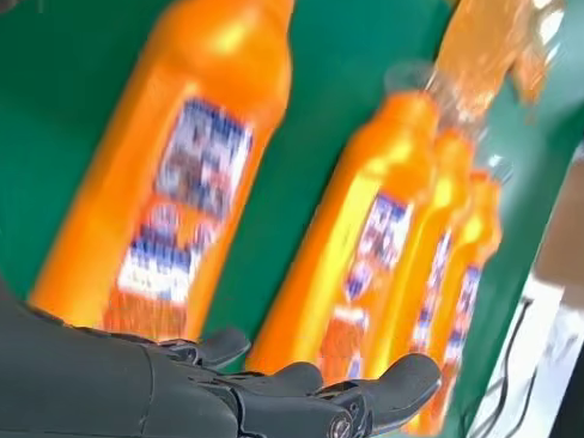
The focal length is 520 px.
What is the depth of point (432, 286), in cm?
42.5
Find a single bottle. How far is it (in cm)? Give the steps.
Position in the image: (165, 159)
Edge pixels: (112, 117), (256, 173)
Size in the image = sqrt((256 - 112)**2 + (173 - 117)**2) = 155 px
Physical size ~ 7.7 cm
Distance = focal length * physical size / size in the image = 520 * 7.7 / 155 = 25.8 cm
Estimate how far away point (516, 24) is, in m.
0.536
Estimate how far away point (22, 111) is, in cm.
23.3
